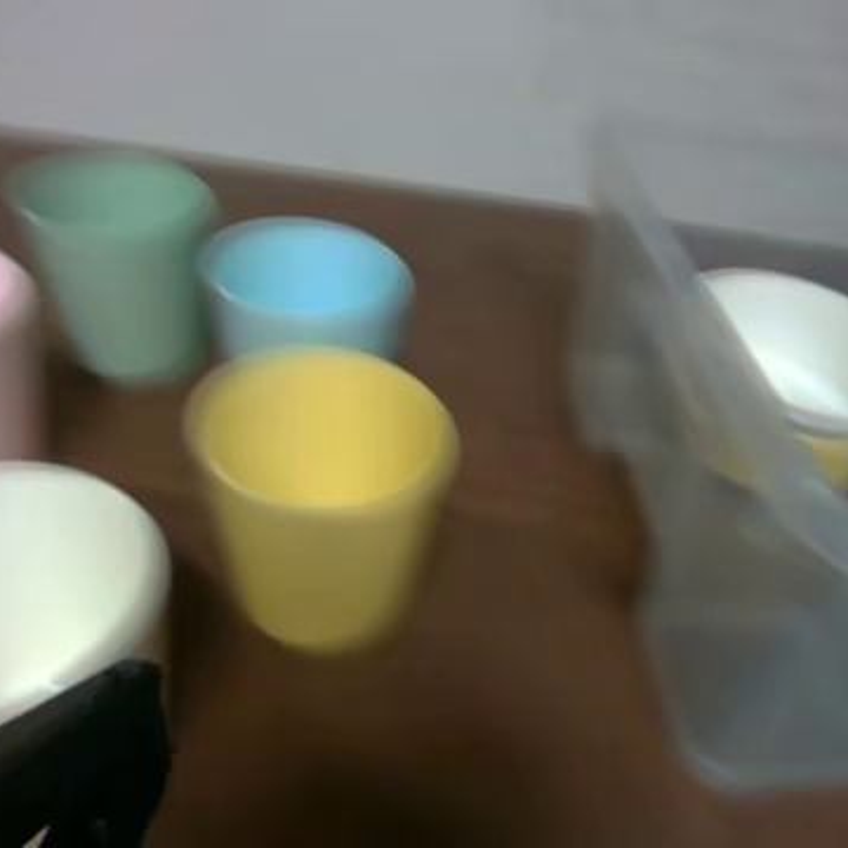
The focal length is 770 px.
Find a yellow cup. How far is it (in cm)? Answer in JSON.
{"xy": [319, 432], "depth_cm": 27.6}
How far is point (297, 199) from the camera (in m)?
0.531
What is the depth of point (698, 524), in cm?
23.5
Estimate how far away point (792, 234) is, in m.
0.393
